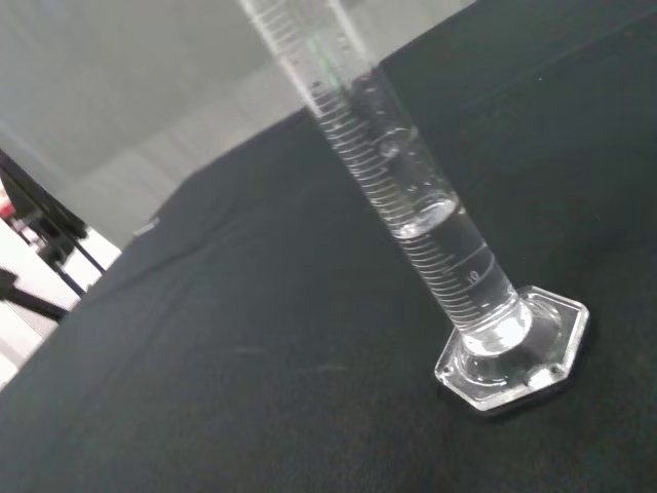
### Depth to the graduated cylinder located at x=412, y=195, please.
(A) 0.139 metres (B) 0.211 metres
(B) 0.211 metres

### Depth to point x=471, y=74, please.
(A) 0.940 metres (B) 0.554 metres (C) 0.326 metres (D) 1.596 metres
(B) 0.554 metres

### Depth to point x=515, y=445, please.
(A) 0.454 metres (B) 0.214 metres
(B) 0.214 metres

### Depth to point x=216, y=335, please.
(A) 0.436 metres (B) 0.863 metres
(A) 0.436 metres

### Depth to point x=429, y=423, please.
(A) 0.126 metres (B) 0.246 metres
(B) 0.246 metres

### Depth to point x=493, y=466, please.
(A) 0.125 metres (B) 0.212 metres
(B) 0.212 metres

